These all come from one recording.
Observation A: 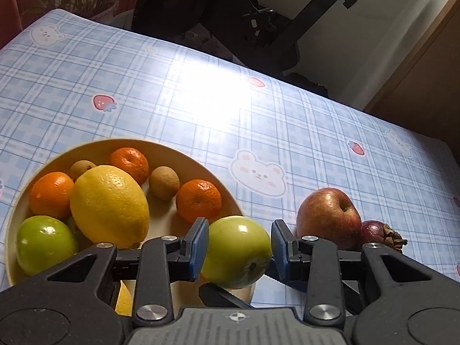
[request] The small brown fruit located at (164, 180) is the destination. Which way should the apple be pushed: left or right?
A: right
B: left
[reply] B
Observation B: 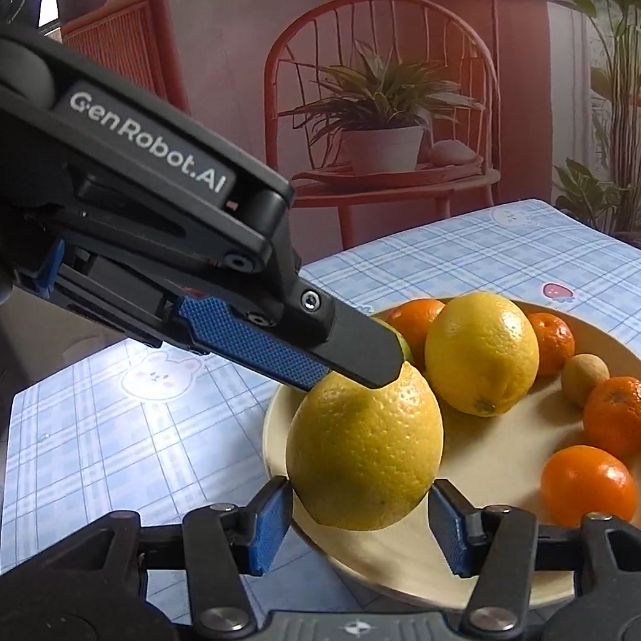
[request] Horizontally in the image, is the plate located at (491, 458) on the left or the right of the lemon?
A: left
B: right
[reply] B
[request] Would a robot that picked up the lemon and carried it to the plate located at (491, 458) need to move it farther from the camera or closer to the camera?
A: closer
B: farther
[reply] B
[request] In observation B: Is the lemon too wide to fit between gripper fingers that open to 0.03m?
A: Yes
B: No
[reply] A
